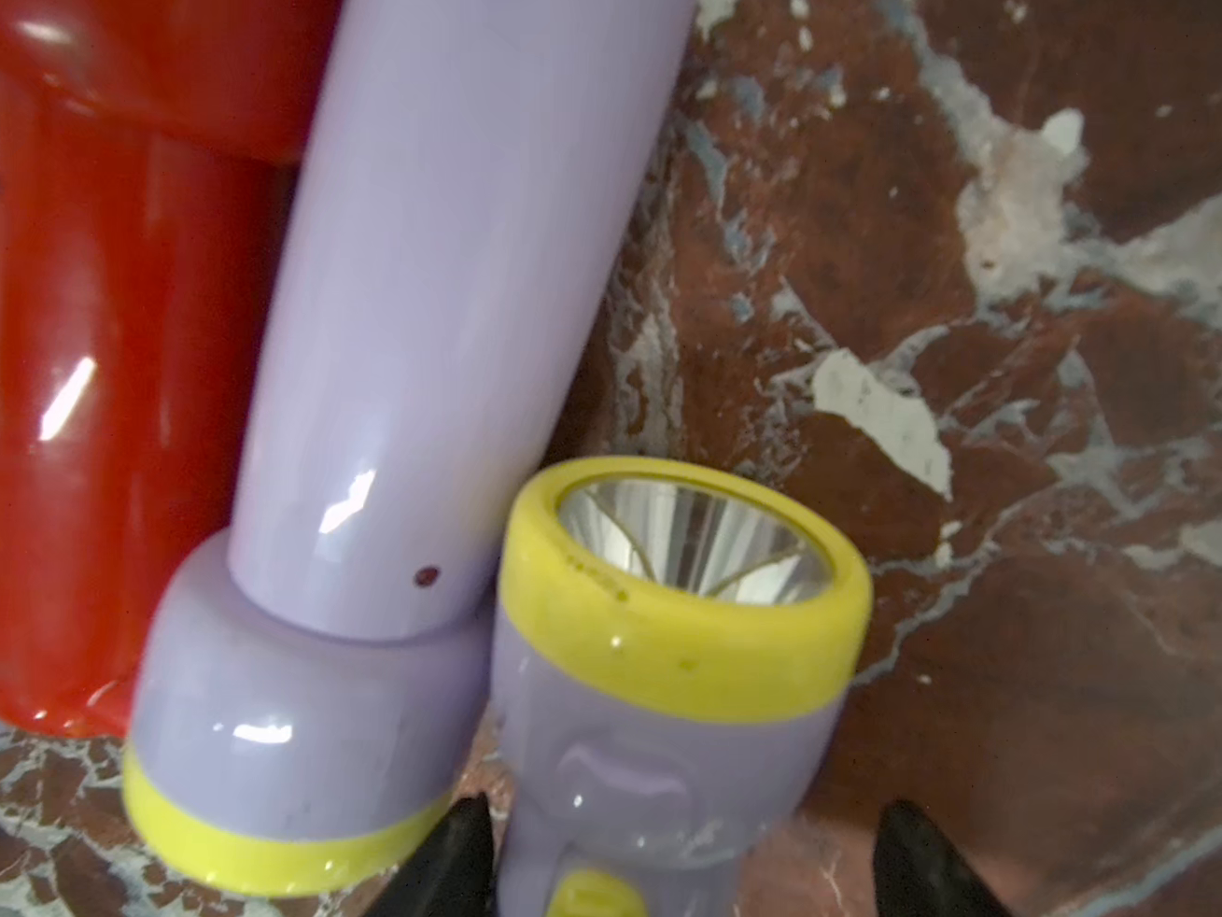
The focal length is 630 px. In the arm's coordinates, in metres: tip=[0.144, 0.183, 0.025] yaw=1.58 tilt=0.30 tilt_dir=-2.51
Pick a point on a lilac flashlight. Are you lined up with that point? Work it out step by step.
Lilac flashlight: pixel (675, 679)
Going straight down, the gripper lands at: (682, 827)
Offset right in the picture ≈ 0.003 m
Offset up in the picture ≈ 0.037 m
Picture right, in the arm's axes = (cos(yaw), sin(yaw)) = (cos(1.58), sin(1.58)) = (-0.009, 1.000)
Picture up, in the arm's axes = (-sin(yaw), cos(yaw)) = (-1.000, -0.009)
Move = offset right · picture right + offset up · picture up = 0.003 · (-0.009, 1.000) + 0.037 · (-1.000, -0.009) = (-0.037, 0.003) m
New position = tip + move = (0.144, 0.183) + (-0.037, 0.003) = (0.107, 0.186) m
Length of the move = √((-0.037)² + 0.003²) = 0.037 m
Lined up (within 0.02 m)? 0.037 ≥ 0.02, so no
